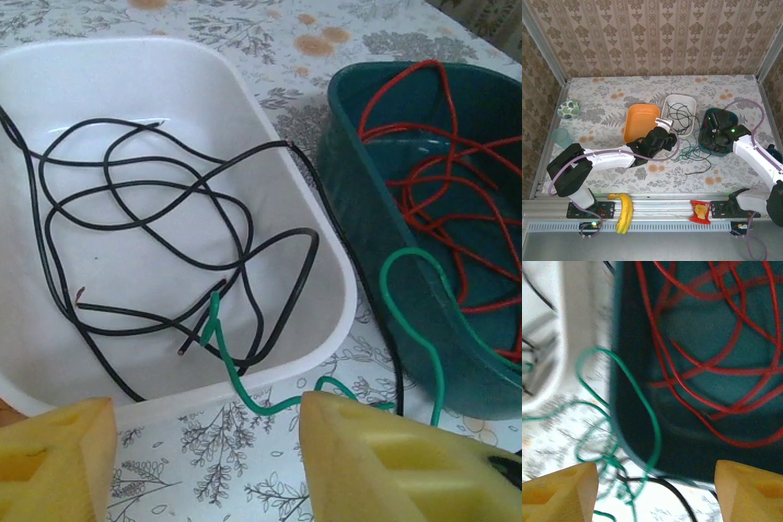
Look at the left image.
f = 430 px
Query: Check whether the white tray at (207, 96) sits less than 10 centimeters away from the jaw tips.
(a) No (b) Yes
Result: a
Query: From the jaws, how far left or right is the teal tub at (369, 248)?
(a) right by 10 centimeters (b) left by 10 centimeters
Result: a
Query: remaining TCP advance to the teal tub at (369, 248)?
(a) 3 centimeters (b) 2 centimeters (c) 16 centimeters (d) 7 centimeters
Result: c
